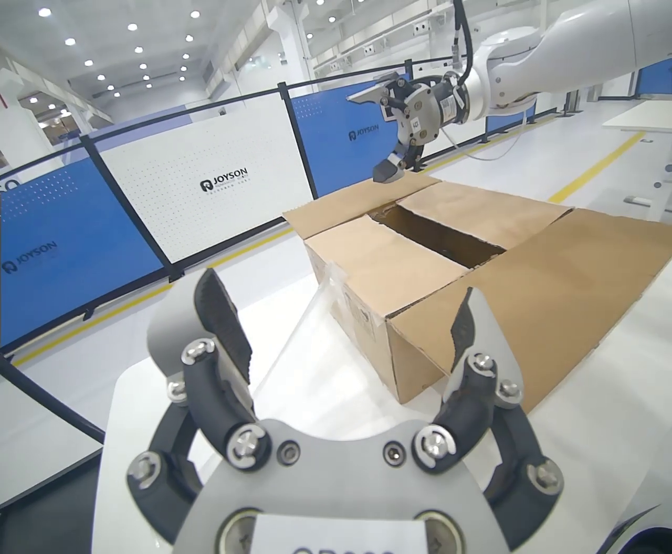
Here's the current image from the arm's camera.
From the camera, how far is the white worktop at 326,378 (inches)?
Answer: The depth is 15.0 in.
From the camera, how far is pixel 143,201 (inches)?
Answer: The depth is 73.9 in.
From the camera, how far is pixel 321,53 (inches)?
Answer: The depth is 227.1 in.
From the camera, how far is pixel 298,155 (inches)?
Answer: The depth is 94.1 in.
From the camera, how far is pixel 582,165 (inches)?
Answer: The depth is 92.4 in.
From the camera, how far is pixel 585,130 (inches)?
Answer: The depth is 129.5 in.
